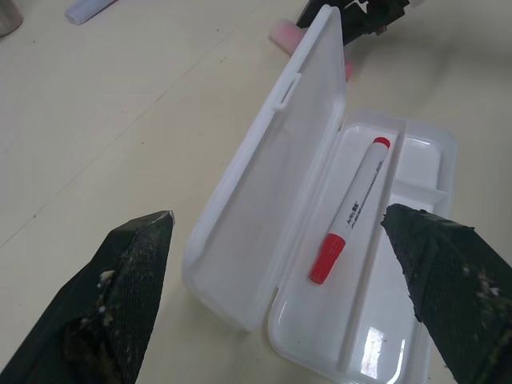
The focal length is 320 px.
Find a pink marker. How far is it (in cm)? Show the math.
Position in the image: (340, 230)
Edge pixels: (341, 205), (359, 214)
Size in the image = √((359 − 341)² + (214 − 205)²) = 20 px
Real size ≈ 1.4 cm
Depth = focal length × real size ÷ size in the image = 320 × 1.4 ÷ 20 = 22.4 cm
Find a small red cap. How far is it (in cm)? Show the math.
Position in the image: (333, 244)
Edge pixels: (315, 281), (337, 236)
Size in the image = √((337 − 315)² + (281 − 236)²) = 50 px
Real size ≈ 3.3 cm
Depth = focal length × real size ÷ size in the image = 320 × 3.3 ÷ 50 = 21.1 cm
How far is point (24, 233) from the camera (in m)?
0.242
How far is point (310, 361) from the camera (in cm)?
17.9
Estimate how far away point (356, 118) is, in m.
0.268
